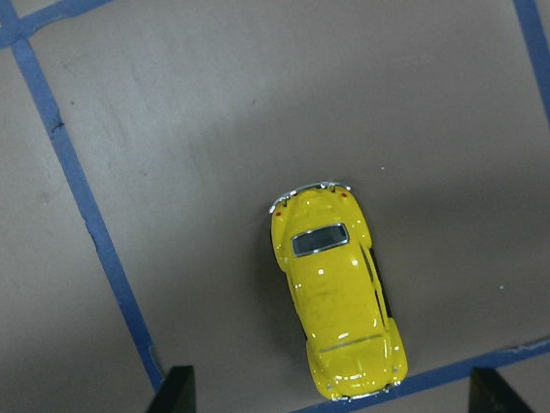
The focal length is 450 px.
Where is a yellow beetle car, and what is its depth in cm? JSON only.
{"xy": [322, 241], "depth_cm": 20.2}
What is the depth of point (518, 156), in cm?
22.1
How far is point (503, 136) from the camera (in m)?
0.220
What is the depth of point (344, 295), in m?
0.203
